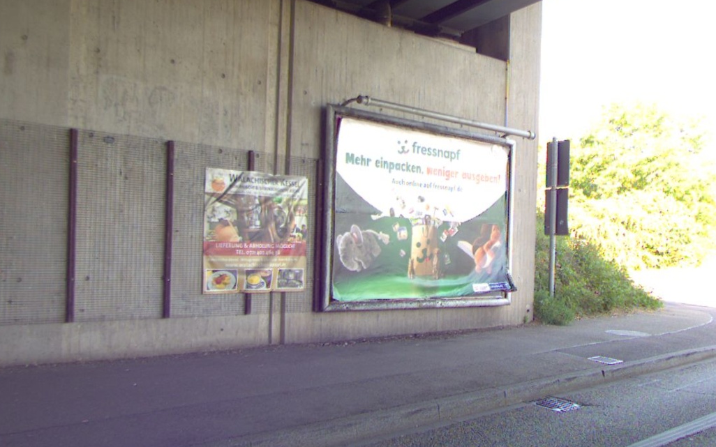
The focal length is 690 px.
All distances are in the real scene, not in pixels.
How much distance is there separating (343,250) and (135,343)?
2985 millimetres

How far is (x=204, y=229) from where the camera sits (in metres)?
8.49

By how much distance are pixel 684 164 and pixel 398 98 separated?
168 ft

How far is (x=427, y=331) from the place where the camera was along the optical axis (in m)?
10.5

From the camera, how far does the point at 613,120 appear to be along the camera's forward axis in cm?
6026

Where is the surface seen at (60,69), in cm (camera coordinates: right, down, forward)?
(-313, -156, 755)

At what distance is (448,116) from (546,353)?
3.55 meters

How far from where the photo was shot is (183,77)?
330 inches

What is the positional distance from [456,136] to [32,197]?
618 cm

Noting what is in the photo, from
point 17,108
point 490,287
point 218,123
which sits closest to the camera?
point 17,108

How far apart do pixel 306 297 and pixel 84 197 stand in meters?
3.08

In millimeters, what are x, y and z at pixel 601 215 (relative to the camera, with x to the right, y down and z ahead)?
(17352, -519, 48550)

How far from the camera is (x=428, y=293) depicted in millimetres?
10539

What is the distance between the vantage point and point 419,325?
10.6 meters

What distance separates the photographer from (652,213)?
4741 centimetres

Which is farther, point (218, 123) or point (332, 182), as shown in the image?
point (332, 182)

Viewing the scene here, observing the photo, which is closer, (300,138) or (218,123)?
(218,123)

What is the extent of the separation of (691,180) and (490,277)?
4691cm

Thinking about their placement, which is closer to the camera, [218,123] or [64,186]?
[64,186]

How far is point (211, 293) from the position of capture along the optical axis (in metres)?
8.55

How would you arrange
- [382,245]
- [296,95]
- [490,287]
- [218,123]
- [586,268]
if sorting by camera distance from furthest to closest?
[586,268] > [490,287] > [382,245] > [296,95] > [218,123]

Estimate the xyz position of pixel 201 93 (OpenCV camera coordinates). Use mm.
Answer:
(-1874, -1510, 8501)

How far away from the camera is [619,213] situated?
48201 mm
